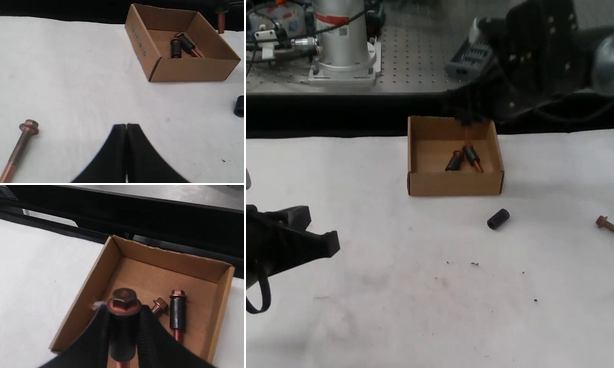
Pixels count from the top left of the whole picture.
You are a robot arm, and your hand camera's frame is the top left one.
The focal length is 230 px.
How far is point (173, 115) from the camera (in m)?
0.328
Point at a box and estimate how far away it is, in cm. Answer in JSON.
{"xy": [193, 69], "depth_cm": 36.9}
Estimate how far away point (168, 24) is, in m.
0.485
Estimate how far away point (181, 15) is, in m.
0.475
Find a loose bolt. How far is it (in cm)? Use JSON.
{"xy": [15, 157], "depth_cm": 22.7}
